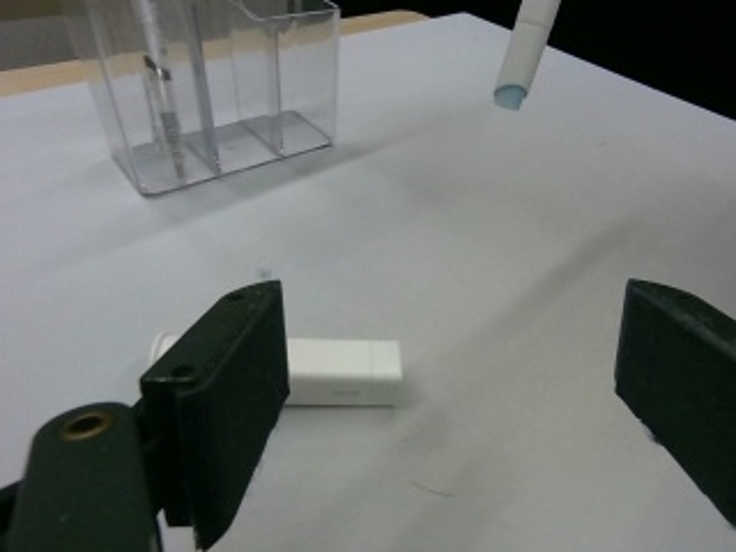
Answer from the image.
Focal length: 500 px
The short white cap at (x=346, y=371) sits 18.3 cm from the camera.
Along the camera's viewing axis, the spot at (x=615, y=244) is 28.3 cm out.
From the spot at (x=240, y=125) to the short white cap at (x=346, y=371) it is 17.1 cm.
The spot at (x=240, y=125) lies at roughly 28.8 cm from the camera.
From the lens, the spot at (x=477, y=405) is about 19.8 cm away.
